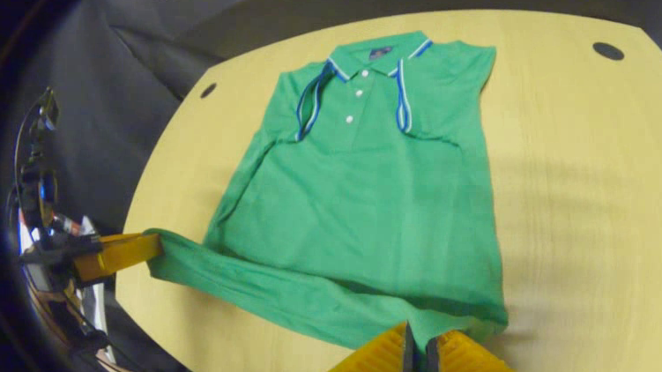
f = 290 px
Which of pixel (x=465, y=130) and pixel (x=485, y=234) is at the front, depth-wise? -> pixel (x=485, y=234)
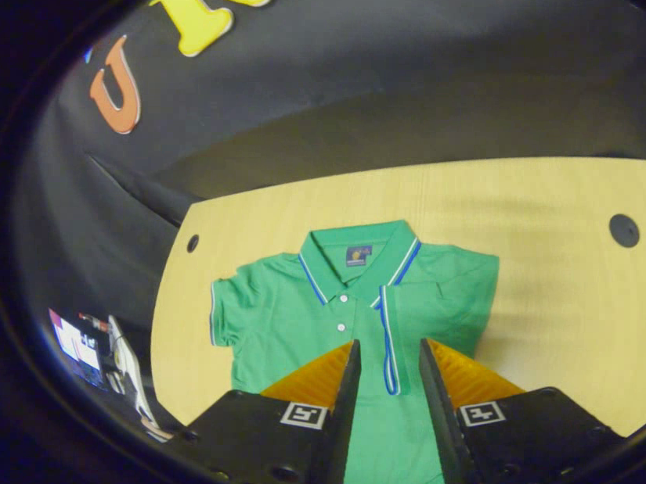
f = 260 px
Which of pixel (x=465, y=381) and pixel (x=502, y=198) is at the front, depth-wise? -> pixel (x=465, y=381)
